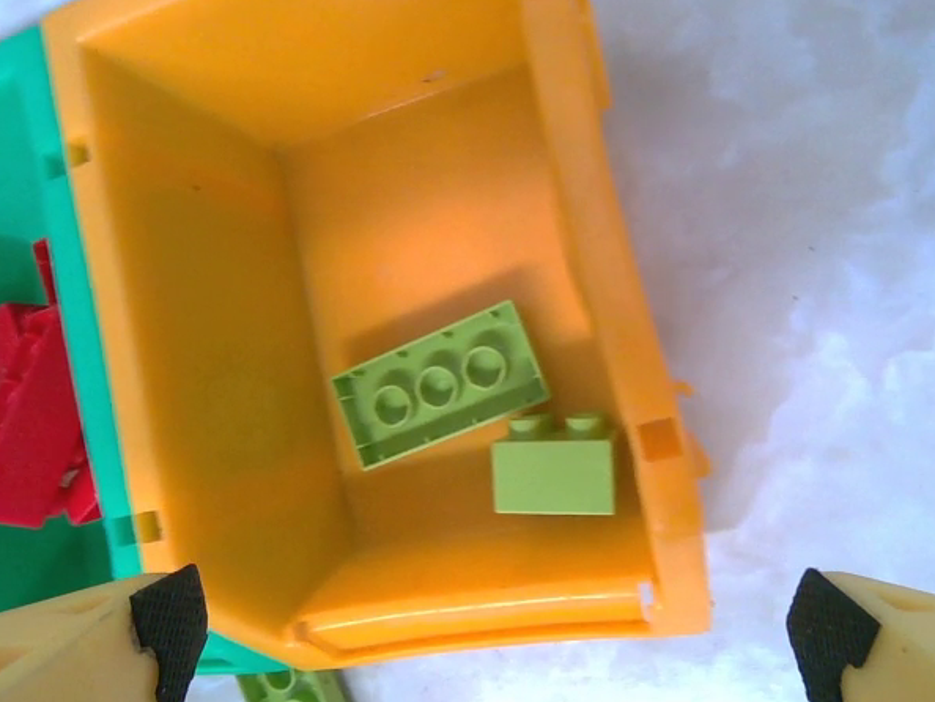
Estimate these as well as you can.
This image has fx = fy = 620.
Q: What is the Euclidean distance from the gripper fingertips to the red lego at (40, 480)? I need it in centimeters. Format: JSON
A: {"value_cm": 15.9}
